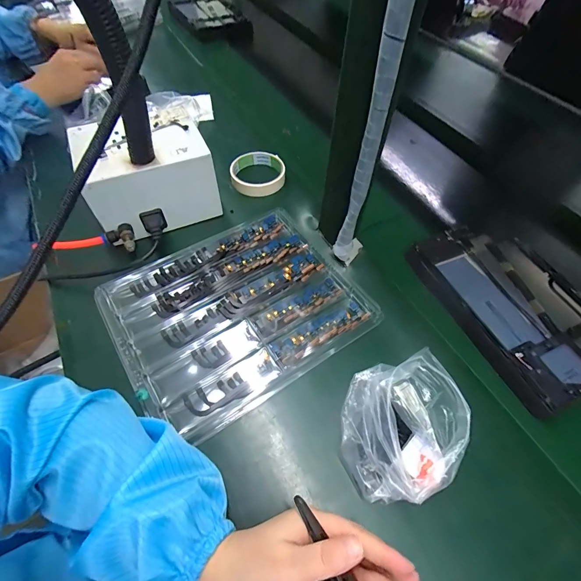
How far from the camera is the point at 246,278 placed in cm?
42.1

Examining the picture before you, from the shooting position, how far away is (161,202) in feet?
1.418

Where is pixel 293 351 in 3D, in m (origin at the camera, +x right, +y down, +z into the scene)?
(0.003, 0.069, 0.373)

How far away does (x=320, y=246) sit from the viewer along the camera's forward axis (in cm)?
45.8

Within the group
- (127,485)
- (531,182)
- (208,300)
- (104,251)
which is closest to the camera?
(127,485)

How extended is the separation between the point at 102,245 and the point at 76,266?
0.047 meters

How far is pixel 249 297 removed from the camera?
0.411 meters

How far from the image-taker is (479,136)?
0.891 m

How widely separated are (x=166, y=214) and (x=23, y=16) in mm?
647

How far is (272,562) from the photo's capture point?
0.219 meters

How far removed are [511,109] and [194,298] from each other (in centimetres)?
89.9

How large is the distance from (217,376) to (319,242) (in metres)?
0.225

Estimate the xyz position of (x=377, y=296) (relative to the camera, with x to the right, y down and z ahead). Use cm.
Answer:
(11.0, 0.8, 42.1)

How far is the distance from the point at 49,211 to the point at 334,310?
0.631 meters

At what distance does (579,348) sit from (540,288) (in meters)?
0.082

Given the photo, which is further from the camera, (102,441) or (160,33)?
(160,33)

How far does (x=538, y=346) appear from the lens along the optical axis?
370 millimetres

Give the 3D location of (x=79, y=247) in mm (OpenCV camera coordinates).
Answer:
(-275, -56, 431)

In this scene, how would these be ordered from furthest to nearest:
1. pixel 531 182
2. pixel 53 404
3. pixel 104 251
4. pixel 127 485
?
pixel 531 182 → pixel 104 251 → pixel 53 404 → pixel 127 485

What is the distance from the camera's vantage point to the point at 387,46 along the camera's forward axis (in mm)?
253

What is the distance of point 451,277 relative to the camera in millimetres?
422

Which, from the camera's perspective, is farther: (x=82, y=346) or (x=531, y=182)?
(x=531, y=182)

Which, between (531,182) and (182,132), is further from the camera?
(531,182)
